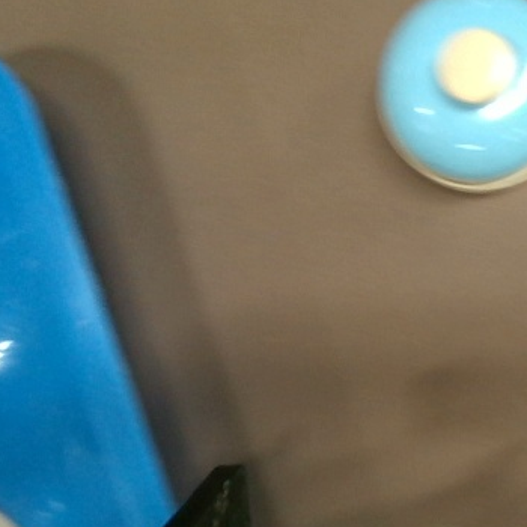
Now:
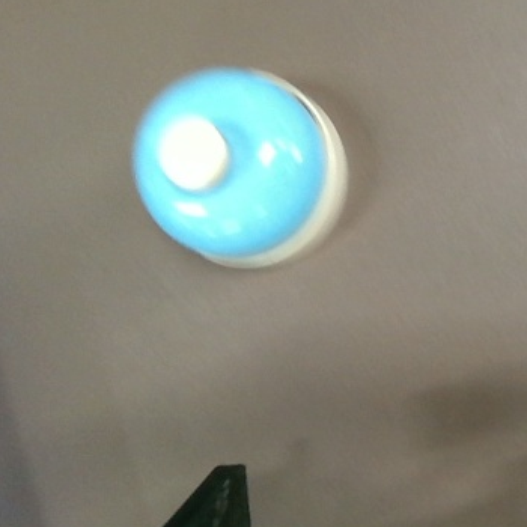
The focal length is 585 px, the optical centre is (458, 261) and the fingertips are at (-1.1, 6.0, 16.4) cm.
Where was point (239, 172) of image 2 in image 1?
[507, 88]
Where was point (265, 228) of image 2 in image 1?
[512, 148]
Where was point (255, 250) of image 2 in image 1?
[492, 171]
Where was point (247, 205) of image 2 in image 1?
[503, 123]
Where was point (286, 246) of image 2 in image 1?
[521, 170]
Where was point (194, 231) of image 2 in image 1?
[438, 146]
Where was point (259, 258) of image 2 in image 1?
[490, 182]
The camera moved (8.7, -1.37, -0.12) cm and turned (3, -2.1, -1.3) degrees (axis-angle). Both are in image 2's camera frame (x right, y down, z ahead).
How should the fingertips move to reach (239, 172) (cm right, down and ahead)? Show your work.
In image 1: (507, 88)
Lens distortion: small
Corrected for the turn = (507, 88) rotated by (-3, 2.1, 1.3) degrees = (531, 122)
Shift in x = 531 − 239 = 292 px
Pixels from centre = 531 − 458 = 73 px
Depth = (focal length × move right − pixels from centre × move ahead) ÷ shift = (585 × 8.7 − 73 × (-0.12)) ÷ 292 = (5089.5 − (-8.76)) ÷ 292 = 5098.26 ÷ 292 = 17.5 cm
Right of the camera = (x − centre x) × depth ÷ focal length = (239 − 458) × 17.5 ÷ 585 = -6.6 cm
Down from the camera = (y − centre y) × depth ÷ focal length = (172 − 261) × 17.5 ÷ 585 = -2.7 cm
Offset = (right, down, depth) − fingertips = (-6.6, -2.7, 17.5) − (-1.1, 6.0, 16.4) = (-5.5, -8.7, 1.1) cm
If I closed now, would that point be between the fingertips? no
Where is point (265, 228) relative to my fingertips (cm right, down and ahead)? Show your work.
In image 1: (512, 148)
Lens distortion: small
Corrected for the turn = (512, 148) rotated by (-3, 2.1, 1.3) degrees = (535, 181)
Shift in x = 535 − 265 = 270 px
Pixels from centre = 535 − 458 = 77 px
Depth = (focal length × move right − pixels from centre × move ahead) ÷ shift = (585 × 8.7 − 77 × (-0.12)) ÷ 270 = (5089.5 − (-9.24)) ÷ 270 = 5098.74 ÷ 270 = 18.9 cm
Right of the camera = (x − centre x) × depth ÷ focal length = (265 − 458) × 18.9 ÷ 585 = -6.2 cm
Down from the camera = (y − centre y) × depth ÷ focal length = (228 − 261) × 18.9 ÷ 585 = -1.1 cm
Offset = (right, down, depth) − fingertips = (-6.2, -1.1, 18.9) − (-1.1, 6.0, 16.4) = (-5.1, -7.1, 2.5) cm
If I closed now, would that point be between the fingertips? no
